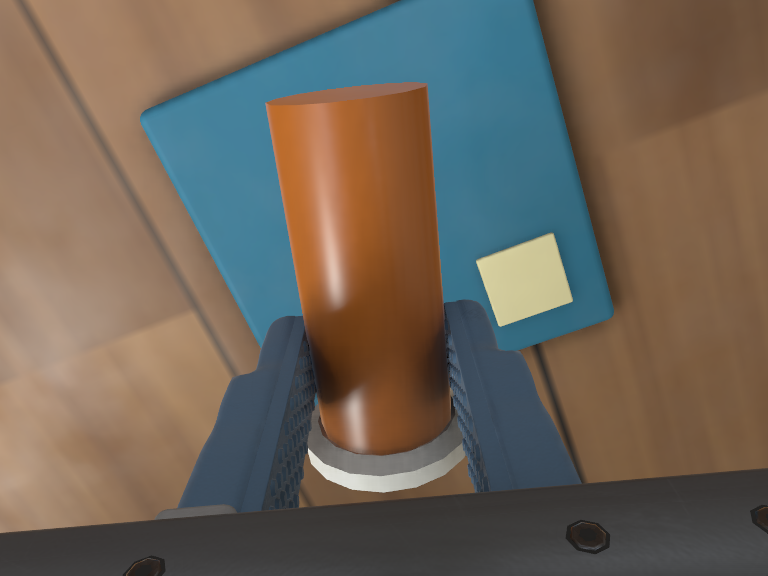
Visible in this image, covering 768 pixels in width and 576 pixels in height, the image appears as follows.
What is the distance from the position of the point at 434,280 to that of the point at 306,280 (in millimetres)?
30

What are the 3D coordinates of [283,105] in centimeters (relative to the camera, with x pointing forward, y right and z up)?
(12.0, -2.0, 3.7)

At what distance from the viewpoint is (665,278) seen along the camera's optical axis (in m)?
0.28

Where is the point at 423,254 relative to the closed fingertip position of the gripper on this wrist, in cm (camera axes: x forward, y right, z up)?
(-3.0, 1.0, 2.2)

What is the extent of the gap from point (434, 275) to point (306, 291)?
0.03 metres

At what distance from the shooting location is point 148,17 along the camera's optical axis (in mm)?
229

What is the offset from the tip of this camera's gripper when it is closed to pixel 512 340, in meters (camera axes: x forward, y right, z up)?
(0.113, 0.061, -0.010)

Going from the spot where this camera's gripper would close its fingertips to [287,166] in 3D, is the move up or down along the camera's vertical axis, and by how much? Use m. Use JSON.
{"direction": "up", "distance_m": 0.040}

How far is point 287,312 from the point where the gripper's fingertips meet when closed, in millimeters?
114

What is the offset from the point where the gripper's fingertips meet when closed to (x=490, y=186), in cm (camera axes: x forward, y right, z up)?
(8.5, 4.6, 5.7)

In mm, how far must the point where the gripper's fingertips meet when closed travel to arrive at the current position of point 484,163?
112

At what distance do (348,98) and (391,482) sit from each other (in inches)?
3.52

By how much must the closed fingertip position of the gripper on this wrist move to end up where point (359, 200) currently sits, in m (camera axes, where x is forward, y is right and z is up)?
(-0.040, -0.004, 0.032)

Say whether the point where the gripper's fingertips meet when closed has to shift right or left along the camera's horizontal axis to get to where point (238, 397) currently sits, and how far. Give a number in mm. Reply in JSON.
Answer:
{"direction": "left", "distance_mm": 29}

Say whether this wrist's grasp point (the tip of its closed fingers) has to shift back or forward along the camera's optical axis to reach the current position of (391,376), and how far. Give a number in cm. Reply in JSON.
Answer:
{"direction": "back", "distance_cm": 2.4}

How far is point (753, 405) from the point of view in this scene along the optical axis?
303 mm

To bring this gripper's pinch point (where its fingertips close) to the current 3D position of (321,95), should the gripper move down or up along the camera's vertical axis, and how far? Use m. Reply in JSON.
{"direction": "up", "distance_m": 0.057}

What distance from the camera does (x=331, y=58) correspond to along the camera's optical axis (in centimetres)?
22.8

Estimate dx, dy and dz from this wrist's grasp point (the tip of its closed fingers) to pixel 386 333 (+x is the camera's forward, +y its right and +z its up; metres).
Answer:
(-0.028, 0.002, 0.004)

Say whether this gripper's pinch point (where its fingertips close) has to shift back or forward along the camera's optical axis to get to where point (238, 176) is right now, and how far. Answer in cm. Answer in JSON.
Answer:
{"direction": "forward", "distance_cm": 8.1}
